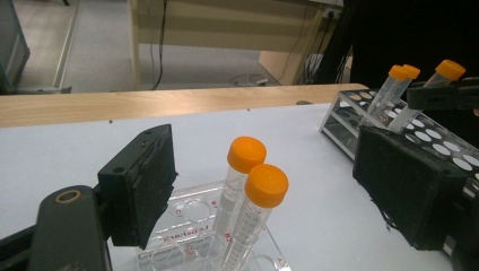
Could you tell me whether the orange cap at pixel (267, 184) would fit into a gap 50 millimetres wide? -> yes
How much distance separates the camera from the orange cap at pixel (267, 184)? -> 120 millimetres
